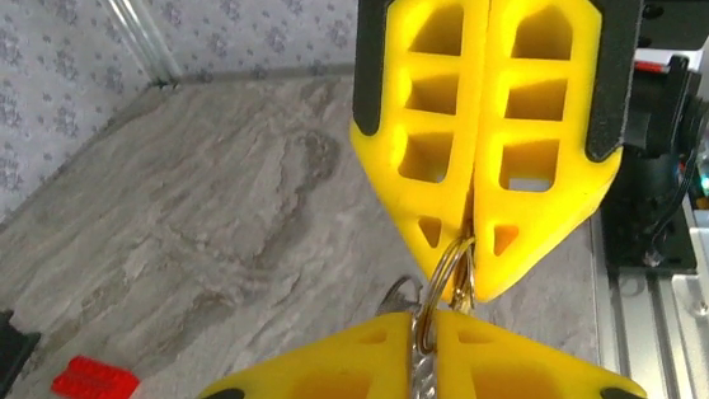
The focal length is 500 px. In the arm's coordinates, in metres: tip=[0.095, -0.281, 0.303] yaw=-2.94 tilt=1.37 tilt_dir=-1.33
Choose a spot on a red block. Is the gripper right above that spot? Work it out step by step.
Red block: at (95, 383)
Going straight down, the gripper lands: below the picture
Error right in the picture ≈ -0.324 m
Error up in the picture ≈ 0.156 m
Picture right, in the arm's axes = (cos(yaw), sin(yaw)) = (cos(-2.94), sin(-2.94)) = (-0.980, -0.200)
Picture up, in the arm's axes = (-sin(yaw), cos(yaw)) = (0.200, -0.980)
Move = error right * picture right + error up * picture up = -0.324 * (-0.980, -0.200) + 0.156 * (0.200, -0.980) = (0.349, -0.088) m
Goal = tip + move = (0.095, -0.281) + (0.349, -0.088) = (0.444, -0.369) m
Length of the move = sqrt(0.349^2 + (-0.088)^2) = 0.360 m
Lined up (within 0.02 m)? 0.360 >= 0.02, so no
